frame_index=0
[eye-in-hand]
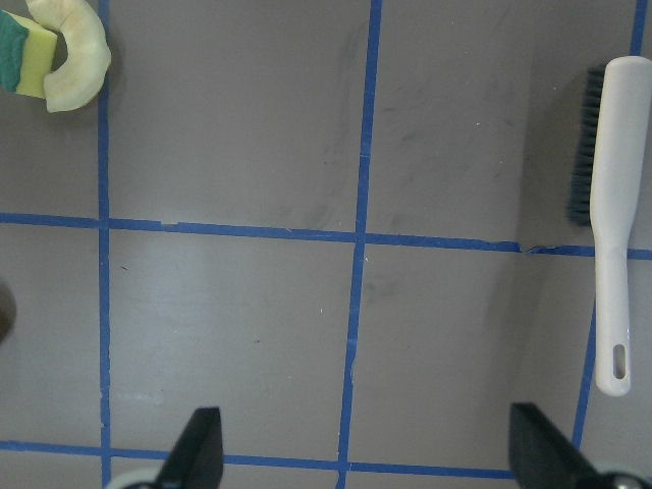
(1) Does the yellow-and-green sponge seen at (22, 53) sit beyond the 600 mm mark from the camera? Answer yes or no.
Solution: no
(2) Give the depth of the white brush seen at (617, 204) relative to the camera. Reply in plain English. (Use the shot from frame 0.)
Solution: From the lens, the white brush seen at (617, 204) is about 387 mm away.
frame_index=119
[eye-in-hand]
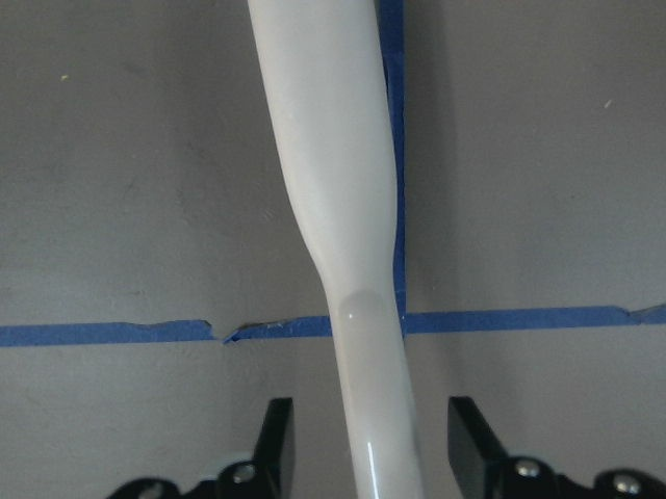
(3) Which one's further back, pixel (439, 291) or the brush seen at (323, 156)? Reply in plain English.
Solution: Of pixel (439, 291) and the brush seen at (323, 156), the more remote from the camera is pixel (439, 291).
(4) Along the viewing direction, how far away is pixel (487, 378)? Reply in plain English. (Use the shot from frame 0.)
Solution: The depth of pixel (487, 378) is 470 mm.
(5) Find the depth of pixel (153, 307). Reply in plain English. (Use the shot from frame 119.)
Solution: Relative to the camera, pixel (153, 307) sits at a depth of 216 mm.
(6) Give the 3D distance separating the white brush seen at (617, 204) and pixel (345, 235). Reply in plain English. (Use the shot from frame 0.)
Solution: The vector from the white brush seen at (617, 204) to pixel (345, 235) has a length of 231 mm.
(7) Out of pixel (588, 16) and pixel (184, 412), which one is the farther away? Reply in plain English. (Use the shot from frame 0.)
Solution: Of pixel (588, 16) and pixel (184, 412), the one with the larger depth is pixel (184, 412).
